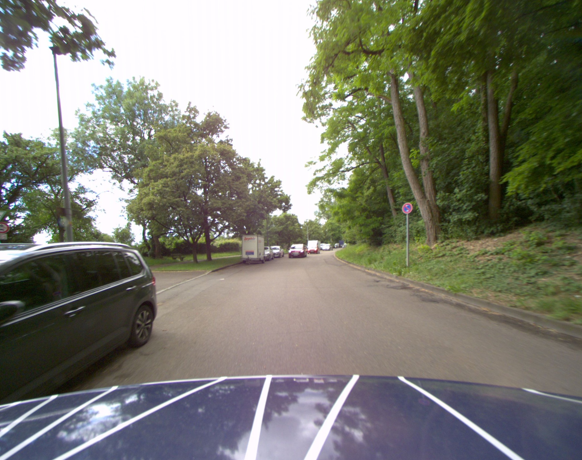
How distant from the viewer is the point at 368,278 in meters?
11.4

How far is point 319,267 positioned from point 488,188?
915 cm

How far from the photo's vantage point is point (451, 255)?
10013 millimetres

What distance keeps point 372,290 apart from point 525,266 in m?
3.79

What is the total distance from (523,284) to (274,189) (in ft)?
93.5

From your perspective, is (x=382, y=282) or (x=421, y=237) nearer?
(x=382, y=282)

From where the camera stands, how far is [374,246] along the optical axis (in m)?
21.7

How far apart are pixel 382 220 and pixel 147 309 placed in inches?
743

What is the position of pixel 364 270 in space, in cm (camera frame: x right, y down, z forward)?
(388, 224, 1416)

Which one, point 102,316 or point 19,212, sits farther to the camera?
point 19,212

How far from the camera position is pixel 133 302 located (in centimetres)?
357

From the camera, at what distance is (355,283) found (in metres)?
10.0

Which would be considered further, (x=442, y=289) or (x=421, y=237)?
(x=421, y=237)

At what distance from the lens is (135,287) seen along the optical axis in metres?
3.79

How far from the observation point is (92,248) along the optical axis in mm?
28743

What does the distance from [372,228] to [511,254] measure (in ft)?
38.6

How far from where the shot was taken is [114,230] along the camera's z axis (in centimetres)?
3368

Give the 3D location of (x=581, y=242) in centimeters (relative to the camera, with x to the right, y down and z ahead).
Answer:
(731, 35, 718)

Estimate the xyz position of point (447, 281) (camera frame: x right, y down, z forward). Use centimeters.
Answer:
(463, 157, 804)

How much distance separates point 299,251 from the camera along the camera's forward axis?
30637mm

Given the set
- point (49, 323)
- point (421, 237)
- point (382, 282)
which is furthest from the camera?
point (421, 237)

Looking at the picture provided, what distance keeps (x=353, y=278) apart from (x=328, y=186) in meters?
9.79

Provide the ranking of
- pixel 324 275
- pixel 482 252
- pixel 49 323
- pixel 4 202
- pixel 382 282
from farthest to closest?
pixel 4 202, pixel 324 275, pixel 382 282, pixel 482 252, pixel 49 323
